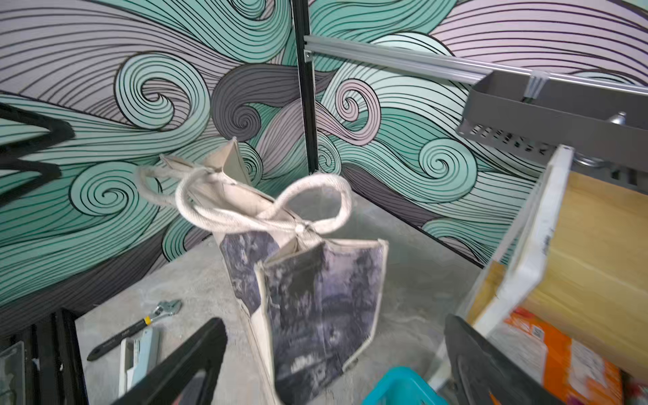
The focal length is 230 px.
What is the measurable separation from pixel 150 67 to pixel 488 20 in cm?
61.4

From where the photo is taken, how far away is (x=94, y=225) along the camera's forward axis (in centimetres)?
47.9

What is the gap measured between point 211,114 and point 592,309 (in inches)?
26.51

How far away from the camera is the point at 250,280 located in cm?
35.1

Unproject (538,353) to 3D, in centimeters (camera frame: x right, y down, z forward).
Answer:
(23.6, 16.6, 26.0)

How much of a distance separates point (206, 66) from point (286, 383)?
0.59m

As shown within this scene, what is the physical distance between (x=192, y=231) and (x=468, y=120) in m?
0.70

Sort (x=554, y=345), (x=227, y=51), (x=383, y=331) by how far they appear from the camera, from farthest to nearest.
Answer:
(x=227, y=51) > (x=383, y=331) > (x=554, y=345)

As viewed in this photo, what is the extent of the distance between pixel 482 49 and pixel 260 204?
448 millimetres

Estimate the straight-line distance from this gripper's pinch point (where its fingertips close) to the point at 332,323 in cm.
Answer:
23.6

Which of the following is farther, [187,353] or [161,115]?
[161,115]

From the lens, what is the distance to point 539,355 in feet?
0.85

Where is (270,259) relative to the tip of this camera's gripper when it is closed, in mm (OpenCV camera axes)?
(-60, 6, 134)

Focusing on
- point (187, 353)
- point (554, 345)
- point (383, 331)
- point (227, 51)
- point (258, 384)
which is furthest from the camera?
point (227, 51)

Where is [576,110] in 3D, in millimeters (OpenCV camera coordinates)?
(349, -118, 324)

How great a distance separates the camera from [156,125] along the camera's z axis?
0.49 m

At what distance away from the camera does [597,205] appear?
218 mm

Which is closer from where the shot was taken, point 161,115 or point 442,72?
point 442,72

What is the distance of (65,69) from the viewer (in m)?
0.37

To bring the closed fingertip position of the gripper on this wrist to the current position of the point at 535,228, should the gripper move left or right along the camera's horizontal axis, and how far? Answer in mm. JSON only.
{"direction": "right", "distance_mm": 151}

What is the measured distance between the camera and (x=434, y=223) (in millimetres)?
638

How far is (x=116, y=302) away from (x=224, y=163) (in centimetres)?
43.6

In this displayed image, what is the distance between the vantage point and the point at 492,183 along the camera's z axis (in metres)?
0.49

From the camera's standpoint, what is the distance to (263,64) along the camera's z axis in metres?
0.60

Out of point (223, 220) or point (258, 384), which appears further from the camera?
point (258, 384)

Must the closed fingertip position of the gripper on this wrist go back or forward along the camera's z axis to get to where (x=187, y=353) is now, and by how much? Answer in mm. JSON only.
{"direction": "back", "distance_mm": 22}

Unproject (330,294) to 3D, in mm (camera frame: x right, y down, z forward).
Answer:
(-1, 112, 286)
